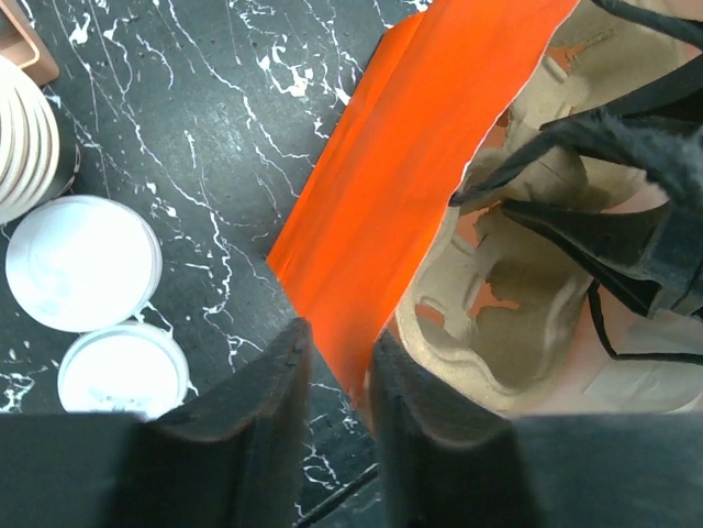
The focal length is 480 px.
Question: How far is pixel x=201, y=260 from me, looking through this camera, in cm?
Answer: 36.2 centimeters.

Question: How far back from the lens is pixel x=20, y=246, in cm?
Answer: 29.6 centimeters.

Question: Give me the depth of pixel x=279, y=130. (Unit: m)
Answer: 0.366 meters.

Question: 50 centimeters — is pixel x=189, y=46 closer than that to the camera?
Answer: Yes.

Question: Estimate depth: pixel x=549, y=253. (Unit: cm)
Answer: 22.7 centimeters.

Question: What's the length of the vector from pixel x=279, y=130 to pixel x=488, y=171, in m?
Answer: 0.209 meters.

